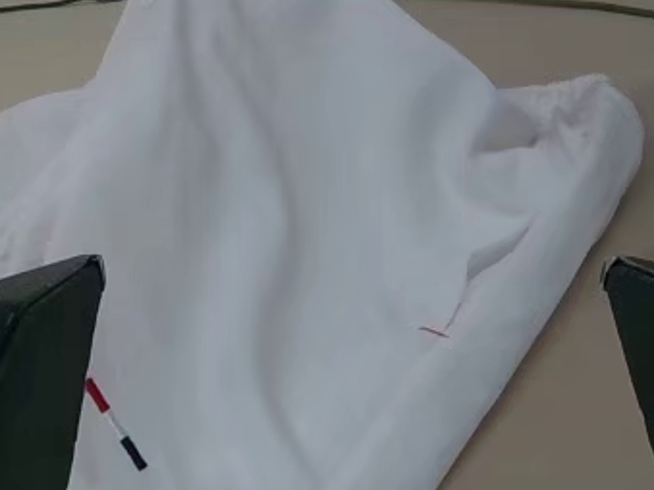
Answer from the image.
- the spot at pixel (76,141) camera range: 30.0 centimeters
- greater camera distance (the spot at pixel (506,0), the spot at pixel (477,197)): the spot at pixel (506,0)
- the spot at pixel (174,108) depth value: 30.2 centimeters
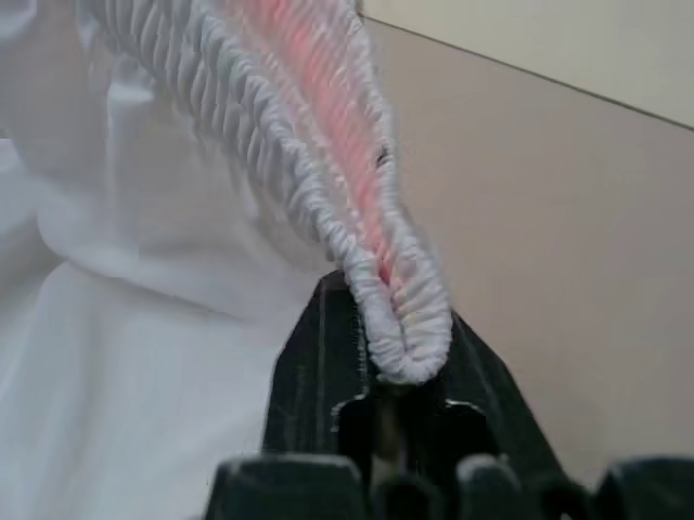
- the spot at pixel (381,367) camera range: 6.2 centimeters
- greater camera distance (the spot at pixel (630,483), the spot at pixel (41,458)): the spot at pixel (41,458)
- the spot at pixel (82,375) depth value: 14.8 centimeters
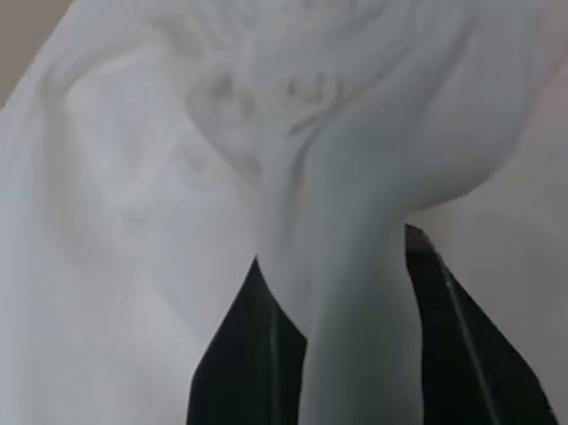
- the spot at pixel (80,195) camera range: 15.5 centimeters
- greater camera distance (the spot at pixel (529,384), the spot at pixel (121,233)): the spot at pixel (121,233)
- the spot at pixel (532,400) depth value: 6.6 centimeters
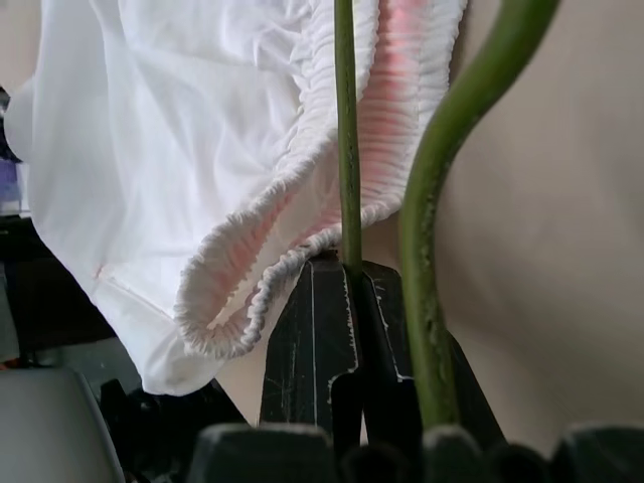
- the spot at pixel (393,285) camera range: 7.0 centimeters
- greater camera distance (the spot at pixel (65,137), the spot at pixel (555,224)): the spot at pixel (65,137)
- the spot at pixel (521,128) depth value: 10.0 centimeters
